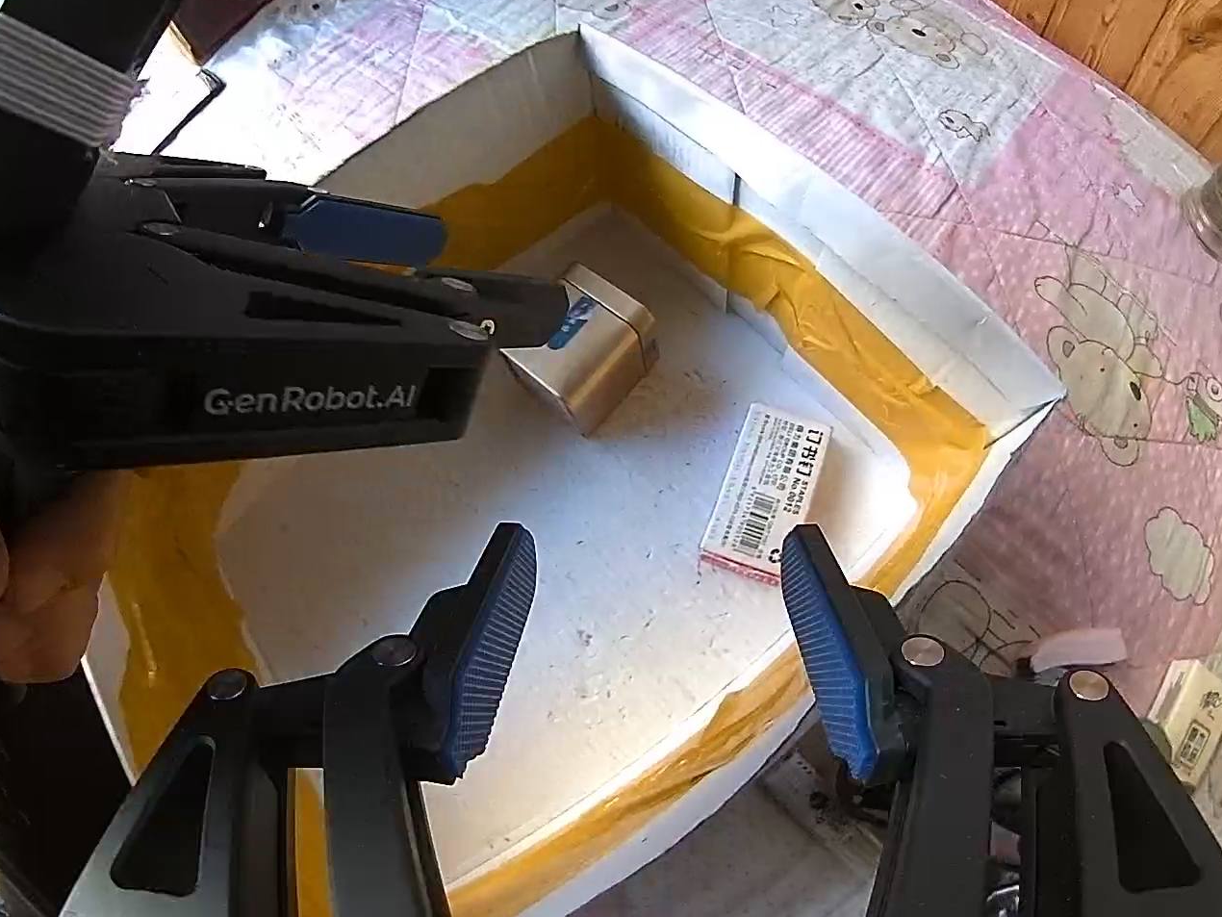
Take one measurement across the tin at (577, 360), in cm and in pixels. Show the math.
Physical span ≈ 5.8 cm
Endpoints: (548, 401), (627, 294)
Span in the image = √((627 - 548)² + (401 - 294)²) = 133 px
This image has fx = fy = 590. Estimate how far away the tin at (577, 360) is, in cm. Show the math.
Distance from the camera = focal length · physical span / span in the image = 590 · 5.8 / 133 = 25.7 cm
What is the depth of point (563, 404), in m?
0.244
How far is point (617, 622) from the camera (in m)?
0.243
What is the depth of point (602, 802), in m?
0.199
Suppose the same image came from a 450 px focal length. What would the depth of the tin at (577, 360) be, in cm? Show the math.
Distance from the camera = focal length · physical span / span in the image = 450 · 5.8 / 133 = 19.6 cm
